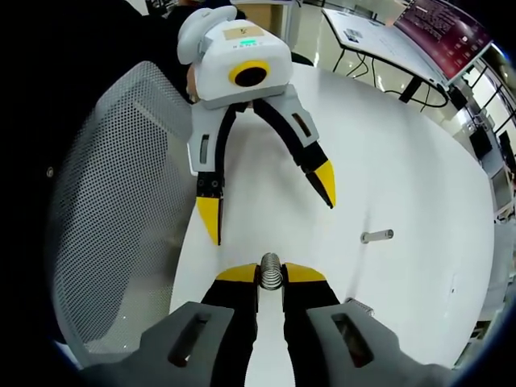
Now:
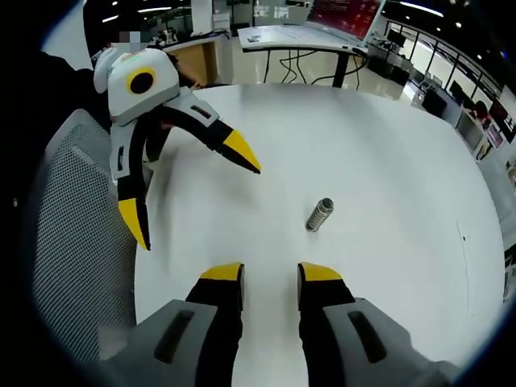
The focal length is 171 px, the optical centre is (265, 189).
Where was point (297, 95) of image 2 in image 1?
[373, 103]
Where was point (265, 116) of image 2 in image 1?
[341, 119]
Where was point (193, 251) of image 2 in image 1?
[249, 243]
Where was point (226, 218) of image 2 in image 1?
[286, 219]
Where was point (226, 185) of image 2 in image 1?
[293, 185]
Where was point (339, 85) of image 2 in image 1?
[406, 100]
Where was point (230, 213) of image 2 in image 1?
[291, 215]
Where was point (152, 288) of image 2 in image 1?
[198, 265]
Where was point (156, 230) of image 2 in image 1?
hidden
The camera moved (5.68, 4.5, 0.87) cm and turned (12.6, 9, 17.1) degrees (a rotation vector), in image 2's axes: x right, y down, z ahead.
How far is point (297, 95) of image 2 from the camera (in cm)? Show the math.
In image 1: (373, 103)
Lens distortion: too large to triangulate
Estimated depth: about 35.4 cm
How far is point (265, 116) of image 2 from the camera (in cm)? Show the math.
In image 1: (341, 119)
Lens distortion: too large to triangulate
Estimated depth: about 30.1 cm
